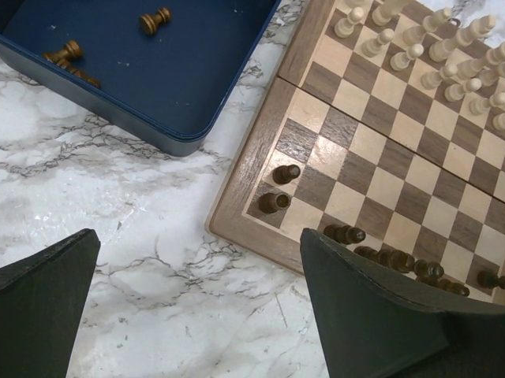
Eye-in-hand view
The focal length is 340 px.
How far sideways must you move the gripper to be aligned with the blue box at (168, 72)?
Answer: left: 31mm
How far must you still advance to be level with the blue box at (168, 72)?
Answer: approx. 190mm
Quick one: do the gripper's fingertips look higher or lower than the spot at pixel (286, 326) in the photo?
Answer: higher
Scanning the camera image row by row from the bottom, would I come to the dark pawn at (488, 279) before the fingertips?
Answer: yes
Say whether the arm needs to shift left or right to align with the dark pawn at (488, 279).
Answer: right
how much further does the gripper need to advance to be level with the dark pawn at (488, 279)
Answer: approx. 52mm
